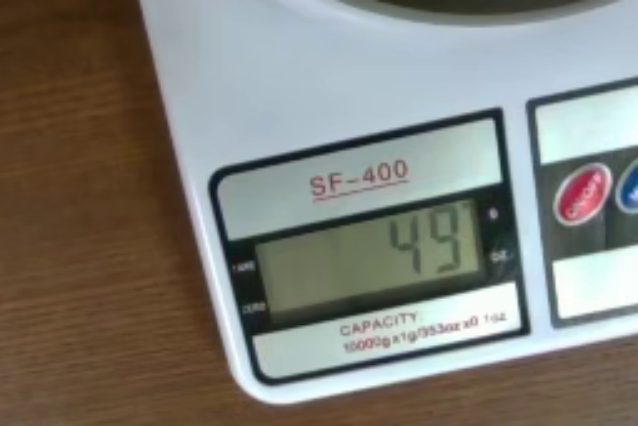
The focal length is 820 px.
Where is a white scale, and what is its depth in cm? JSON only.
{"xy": [486, 194], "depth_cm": 18.9}
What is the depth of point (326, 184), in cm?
18.8
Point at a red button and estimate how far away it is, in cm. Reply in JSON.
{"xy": [586, 189], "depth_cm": 18.8}
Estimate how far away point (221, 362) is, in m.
0.218
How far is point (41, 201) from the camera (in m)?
0.211
